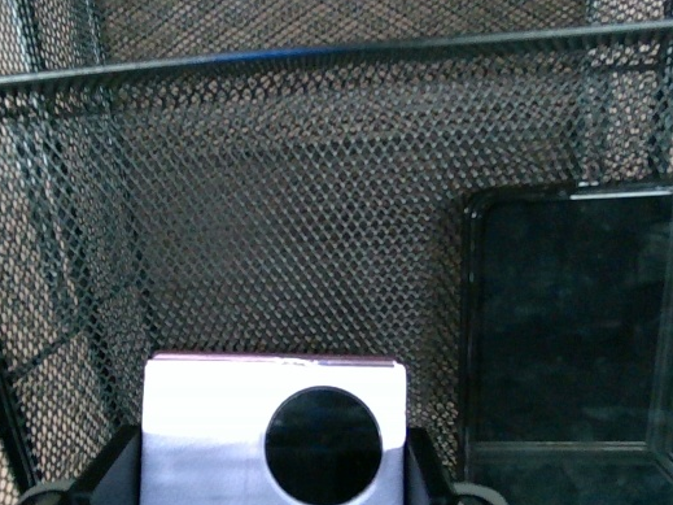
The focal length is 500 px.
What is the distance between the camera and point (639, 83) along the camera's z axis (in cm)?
23.9

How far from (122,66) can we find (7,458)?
13.0 cm

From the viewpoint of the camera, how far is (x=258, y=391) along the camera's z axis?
5.38 inches

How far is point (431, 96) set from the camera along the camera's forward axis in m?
0.256

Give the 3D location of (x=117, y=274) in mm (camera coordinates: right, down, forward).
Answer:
(-113, 11, 252)

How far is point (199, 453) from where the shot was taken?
0.440 ft

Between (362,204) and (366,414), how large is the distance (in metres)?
0.149

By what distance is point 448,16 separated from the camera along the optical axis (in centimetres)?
24.6

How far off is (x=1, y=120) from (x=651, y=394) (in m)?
0.207

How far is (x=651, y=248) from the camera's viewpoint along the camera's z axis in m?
0.143

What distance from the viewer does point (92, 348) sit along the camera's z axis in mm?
218

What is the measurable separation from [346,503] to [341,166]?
0.561ft

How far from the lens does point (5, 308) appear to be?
153 mm

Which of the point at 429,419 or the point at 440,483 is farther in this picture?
the point at 429,419

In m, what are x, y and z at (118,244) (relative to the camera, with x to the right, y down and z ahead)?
(-0.113, -0.004, 0.254)

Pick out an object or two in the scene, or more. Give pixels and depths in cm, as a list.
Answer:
- lilac phone (274, 464): 13.4 cm
- long black phone (593, 339): 15.0 cm

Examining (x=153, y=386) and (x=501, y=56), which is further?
(x=153, y=386)

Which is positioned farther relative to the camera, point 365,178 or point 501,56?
point 365,178
